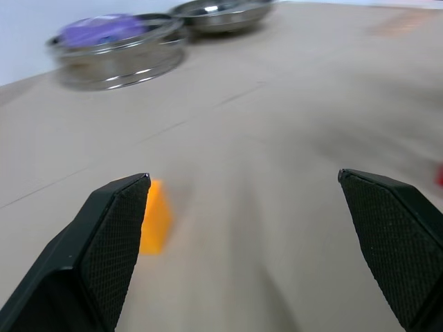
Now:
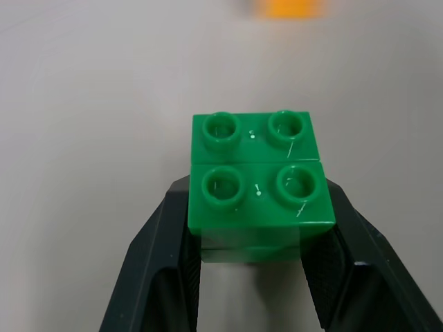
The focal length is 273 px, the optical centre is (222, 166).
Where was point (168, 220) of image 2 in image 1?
on the gripper
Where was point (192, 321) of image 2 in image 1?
on the gripper
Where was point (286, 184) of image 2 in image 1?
out of view
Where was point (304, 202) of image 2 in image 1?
out of view
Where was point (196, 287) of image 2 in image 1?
on the gripper
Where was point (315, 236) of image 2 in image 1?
on the gripper
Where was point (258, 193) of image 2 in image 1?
out of view
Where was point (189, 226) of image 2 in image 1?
on the gripper
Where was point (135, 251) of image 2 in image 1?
on the gripper
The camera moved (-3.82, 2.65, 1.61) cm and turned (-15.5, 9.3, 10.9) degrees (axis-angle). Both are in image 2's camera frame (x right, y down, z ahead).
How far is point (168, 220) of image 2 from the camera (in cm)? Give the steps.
Same point in image 1: it moves with the camera, so can't triangulate
Estimated depth ≈ 6.6 cm
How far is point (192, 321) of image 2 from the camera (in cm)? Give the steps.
Same point in image 1: it moves with the camera, so can't triangulate
Estimated depth ≈ 6.7 cm
